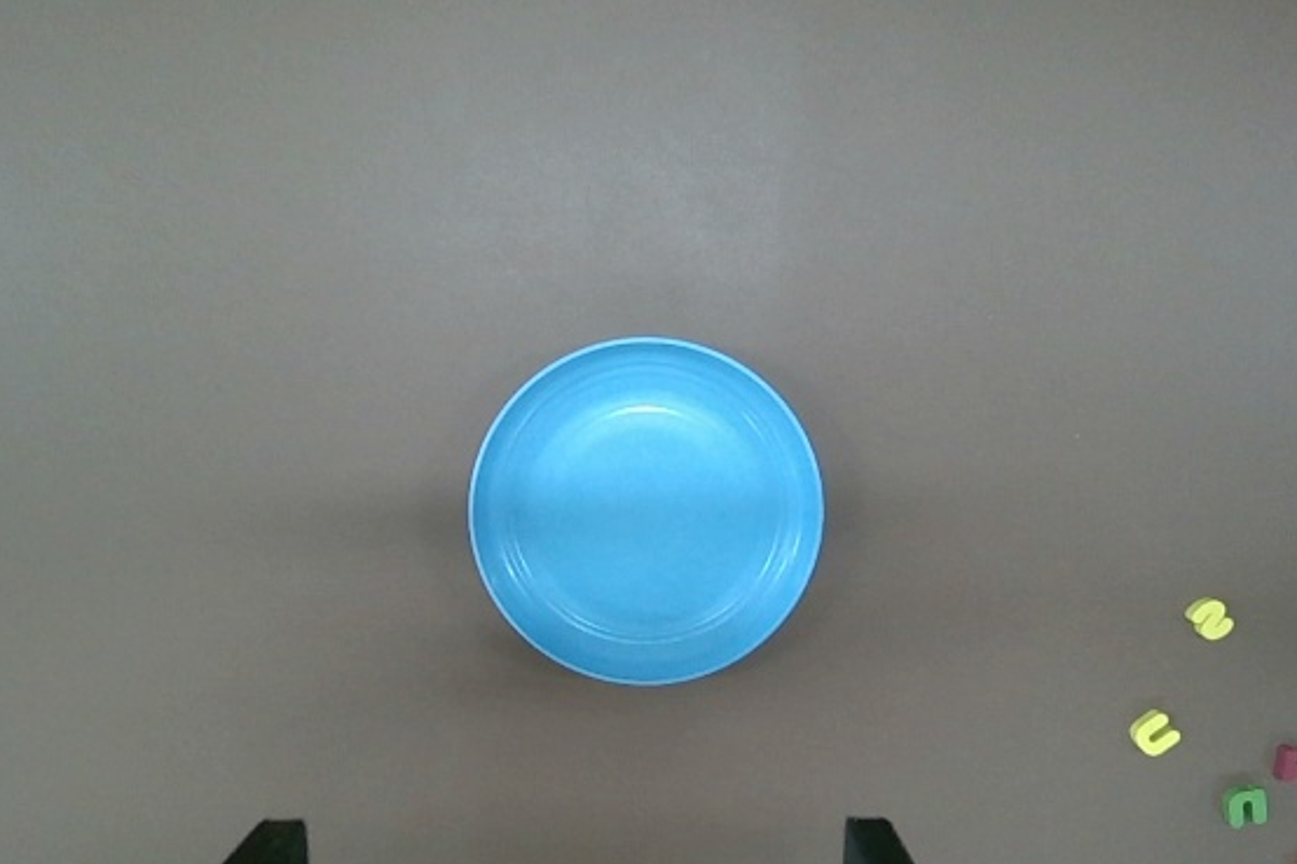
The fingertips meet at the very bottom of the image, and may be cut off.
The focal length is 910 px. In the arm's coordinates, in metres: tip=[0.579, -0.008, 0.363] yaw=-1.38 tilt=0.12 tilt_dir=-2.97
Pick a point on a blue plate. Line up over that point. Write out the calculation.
Blue plate: at (647, 485)
Where the gripper would land: (620, 473)
Gap right in the image: about 0.016 m
Gap up in the image: about -0.007 m
Image right, in the arm's axes = (cos(yaw), sin(yaw)) = (cos(-1.38), sin(-1.38)) = (0.190, -0.982)
Image up, in the arm's axes = (-sin(yaw), cos(yaw)) = (0.982, 0.190)
Move = gap right * image right + gap up * image up = 0.016 * (0.190, -0.982) + (-0.007) * (0.982, 0.190) = (-0.004, -0.017) m
Target = tip + move = (0.579, -0.008) + (-0.004, -0.017) = (0.575, -0.025) m
Distance to move = sqrt((-0.004)^2 + (-0.017)^2) = 0.017 m
Lined up already (within 0.02 m)? 0.017 < 0.02, so yes
